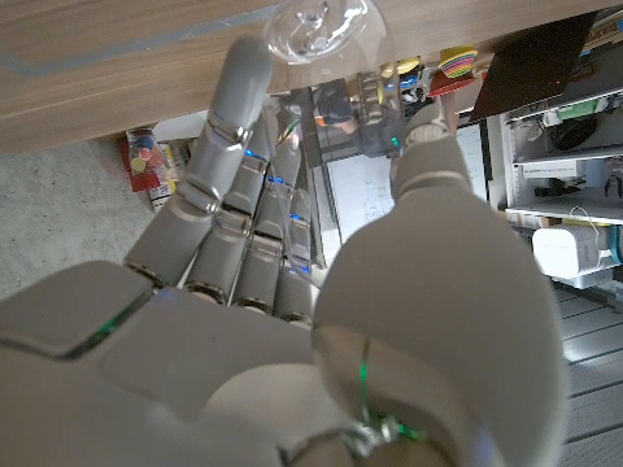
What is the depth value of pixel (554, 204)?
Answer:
2.089 metres
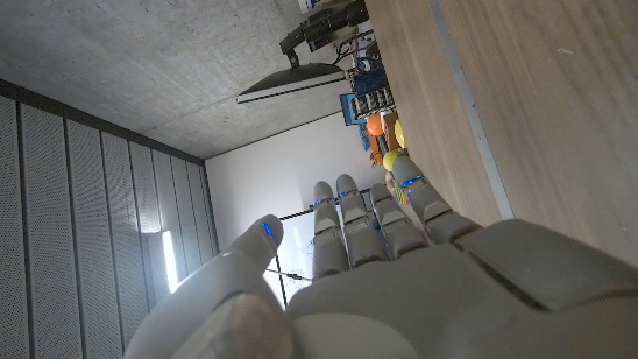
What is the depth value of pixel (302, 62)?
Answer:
1.690 metres
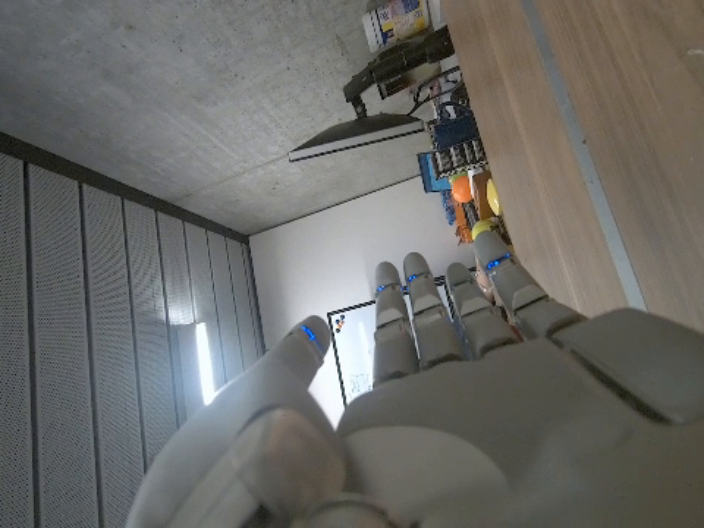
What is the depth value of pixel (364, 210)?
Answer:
2.510 metres
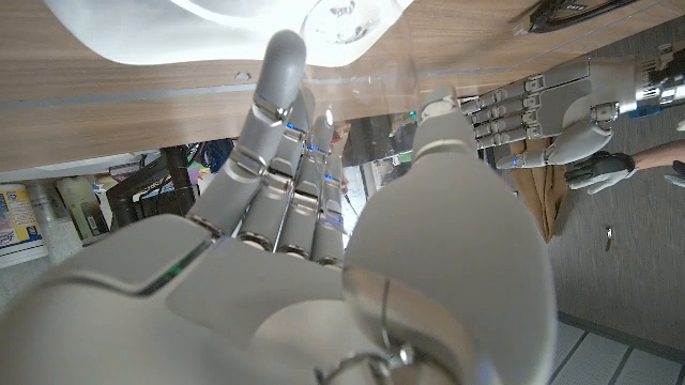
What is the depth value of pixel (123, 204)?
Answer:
0.619 metres
